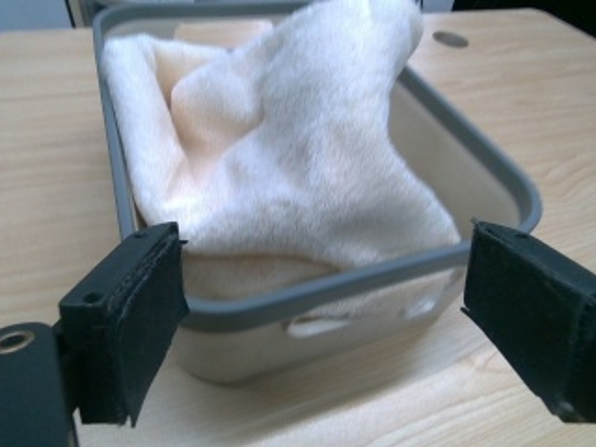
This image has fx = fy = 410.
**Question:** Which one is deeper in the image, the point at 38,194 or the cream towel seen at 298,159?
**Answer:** The point at 38,194

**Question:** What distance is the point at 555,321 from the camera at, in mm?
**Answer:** 73 millimeters

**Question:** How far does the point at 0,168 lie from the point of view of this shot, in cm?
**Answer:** 28.8 centimeters

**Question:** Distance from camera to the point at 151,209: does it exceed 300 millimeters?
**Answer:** No

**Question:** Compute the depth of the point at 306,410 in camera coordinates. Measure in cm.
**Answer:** 20.4 centimeters

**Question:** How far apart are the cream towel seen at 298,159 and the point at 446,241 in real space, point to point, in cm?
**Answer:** 7.7 centimeters

